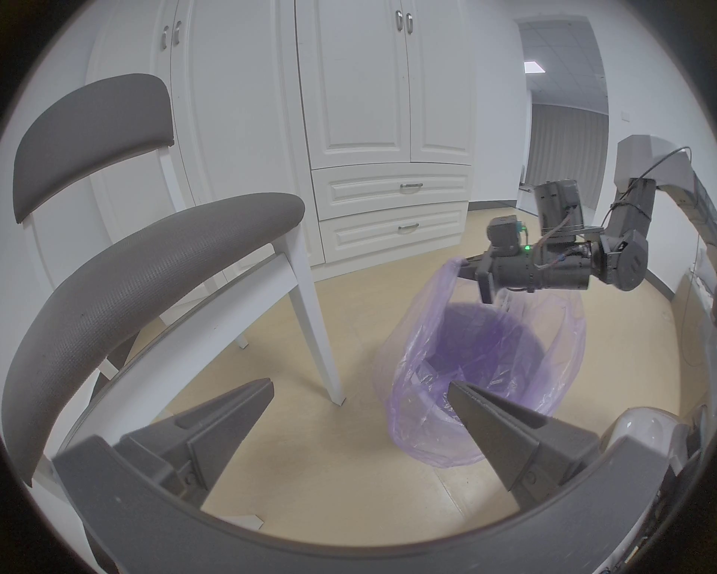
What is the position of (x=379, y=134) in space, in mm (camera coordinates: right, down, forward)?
(78, -551, 584)

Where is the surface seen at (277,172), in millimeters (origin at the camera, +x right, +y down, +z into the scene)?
(-261, -372, 541)

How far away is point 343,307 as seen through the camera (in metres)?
0.70

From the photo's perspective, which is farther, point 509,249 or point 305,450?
point 305,450

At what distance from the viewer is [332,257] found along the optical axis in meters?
0.79

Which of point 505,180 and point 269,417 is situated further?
point 505,180

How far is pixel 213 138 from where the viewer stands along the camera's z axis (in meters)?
0.40

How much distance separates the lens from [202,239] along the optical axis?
10.0 cm

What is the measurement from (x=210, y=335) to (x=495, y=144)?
231.7 cm

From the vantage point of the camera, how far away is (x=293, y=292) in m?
0.22

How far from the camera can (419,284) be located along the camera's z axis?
2.558ft

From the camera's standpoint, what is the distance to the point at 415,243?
3.046 feet

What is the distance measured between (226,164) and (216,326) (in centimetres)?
60.6

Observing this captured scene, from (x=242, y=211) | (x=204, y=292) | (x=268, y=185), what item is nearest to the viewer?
(x=242, y=211)

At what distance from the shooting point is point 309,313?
237 mm

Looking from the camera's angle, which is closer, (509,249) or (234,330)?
(234,330)

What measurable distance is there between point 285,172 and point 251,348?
57.8cm

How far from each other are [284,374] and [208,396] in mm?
245

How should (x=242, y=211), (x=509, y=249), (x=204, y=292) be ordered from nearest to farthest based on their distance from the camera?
1. (x=242, y=211)
2. (x=509, y=249)
3. (x=204, y=292)

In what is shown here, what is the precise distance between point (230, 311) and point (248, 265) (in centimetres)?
61.2

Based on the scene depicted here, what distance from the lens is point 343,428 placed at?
0.37 metres

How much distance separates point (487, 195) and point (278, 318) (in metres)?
2.14

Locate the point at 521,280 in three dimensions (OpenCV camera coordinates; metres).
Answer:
(0.204, -0.009, 0.199)
